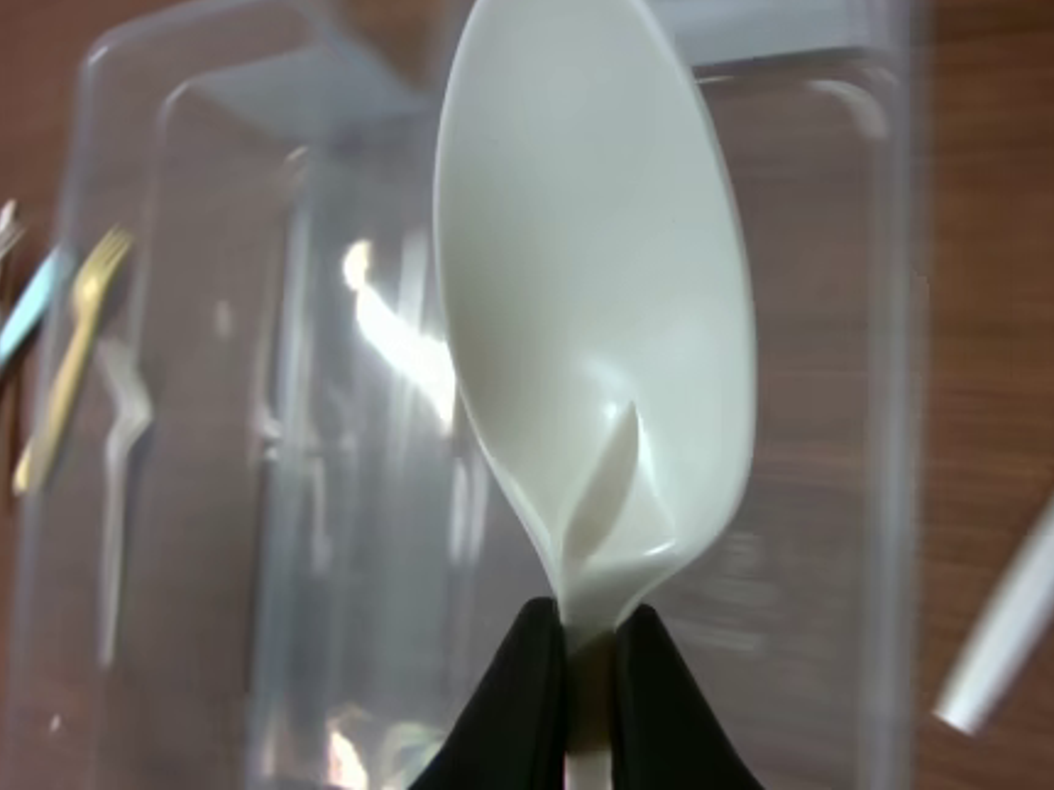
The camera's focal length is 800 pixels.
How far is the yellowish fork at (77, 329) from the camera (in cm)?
46.1
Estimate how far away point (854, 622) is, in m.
0.26
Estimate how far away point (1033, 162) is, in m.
0.25
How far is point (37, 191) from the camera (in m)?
0.49
